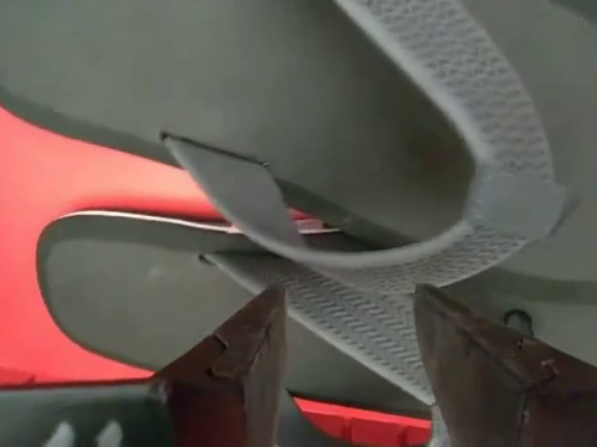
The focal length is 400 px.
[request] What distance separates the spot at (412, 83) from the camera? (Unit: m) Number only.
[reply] 0.136
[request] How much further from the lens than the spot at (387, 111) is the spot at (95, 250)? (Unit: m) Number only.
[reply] 0.046
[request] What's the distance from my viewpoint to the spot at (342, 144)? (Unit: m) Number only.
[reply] 0.149
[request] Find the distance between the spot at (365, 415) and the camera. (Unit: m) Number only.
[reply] 0.218
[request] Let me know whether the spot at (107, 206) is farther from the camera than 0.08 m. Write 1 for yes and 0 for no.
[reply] 1
